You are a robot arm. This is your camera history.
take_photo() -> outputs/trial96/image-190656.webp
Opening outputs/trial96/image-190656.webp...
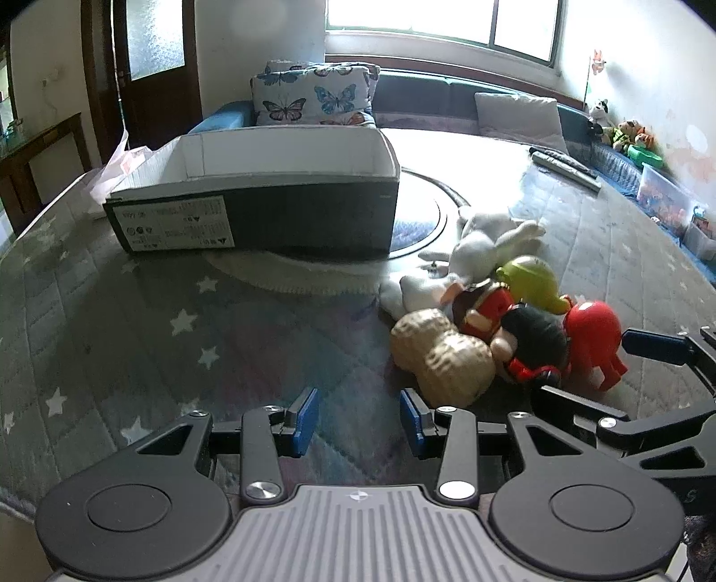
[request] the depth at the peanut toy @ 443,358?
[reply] about 6.7 inches
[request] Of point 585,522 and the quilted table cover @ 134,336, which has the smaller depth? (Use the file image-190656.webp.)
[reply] point 585,522
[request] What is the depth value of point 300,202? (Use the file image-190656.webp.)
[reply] about 10.2 inches
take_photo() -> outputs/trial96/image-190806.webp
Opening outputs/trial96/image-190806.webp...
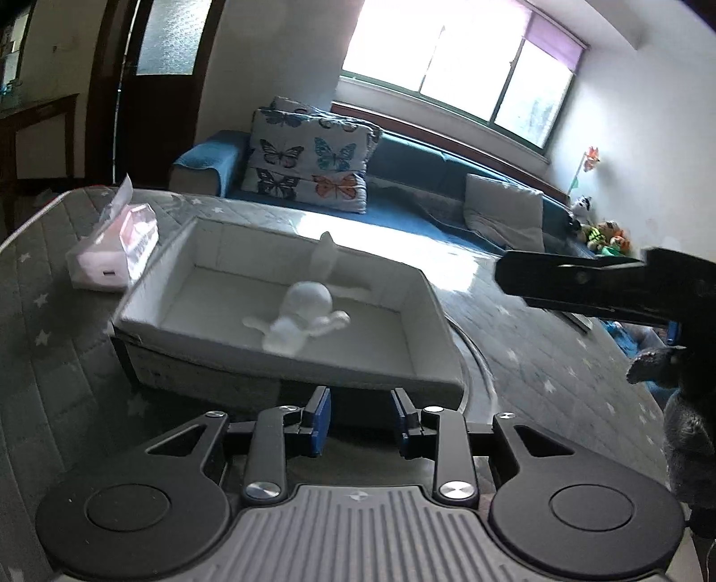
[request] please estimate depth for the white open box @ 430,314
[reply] about 13.8 inches
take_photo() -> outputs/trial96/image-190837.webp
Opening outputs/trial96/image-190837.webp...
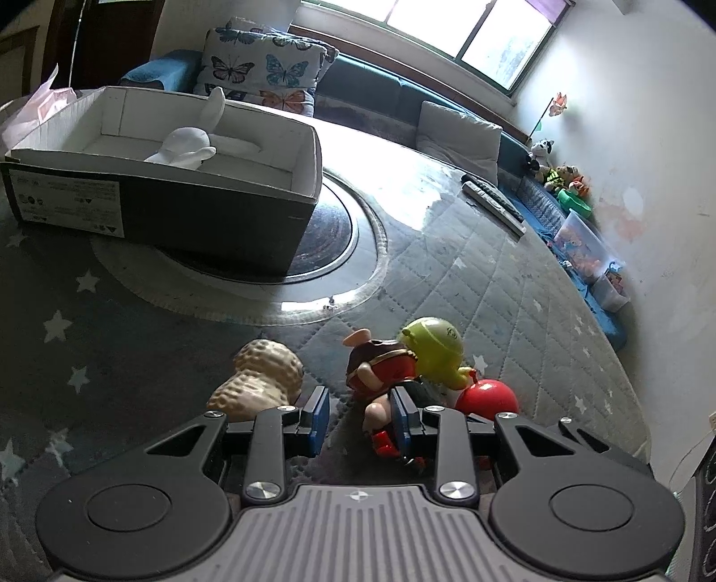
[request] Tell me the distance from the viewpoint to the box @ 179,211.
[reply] about 8.0 inches
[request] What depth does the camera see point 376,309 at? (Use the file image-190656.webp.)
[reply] about 9.7 inches
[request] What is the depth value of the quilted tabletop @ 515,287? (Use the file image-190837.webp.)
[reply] about 17.1 inches
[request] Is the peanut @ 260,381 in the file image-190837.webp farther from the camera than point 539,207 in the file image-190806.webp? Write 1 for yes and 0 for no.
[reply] 0
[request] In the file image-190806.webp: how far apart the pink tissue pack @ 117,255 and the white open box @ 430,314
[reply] about 13.5 inches
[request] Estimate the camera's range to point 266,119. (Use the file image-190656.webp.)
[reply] about 55.6 inches
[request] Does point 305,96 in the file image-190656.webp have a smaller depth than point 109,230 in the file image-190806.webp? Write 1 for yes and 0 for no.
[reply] 0
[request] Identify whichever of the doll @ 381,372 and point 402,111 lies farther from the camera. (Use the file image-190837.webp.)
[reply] point 402,111
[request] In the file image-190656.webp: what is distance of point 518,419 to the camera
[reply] about 3.5 inches
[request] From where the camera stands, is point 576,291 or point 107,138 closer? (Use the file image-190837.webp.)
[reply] point 107,138
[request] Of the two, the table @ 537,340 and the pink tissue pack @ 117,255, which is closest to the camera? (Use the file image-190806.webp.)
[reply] the pink tissue pack
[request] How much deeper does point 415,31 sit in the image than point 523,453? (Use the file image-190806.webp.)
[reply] about 71.2 inches
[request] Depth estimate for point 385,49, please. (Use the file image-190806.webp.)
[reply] about 77.6 inches
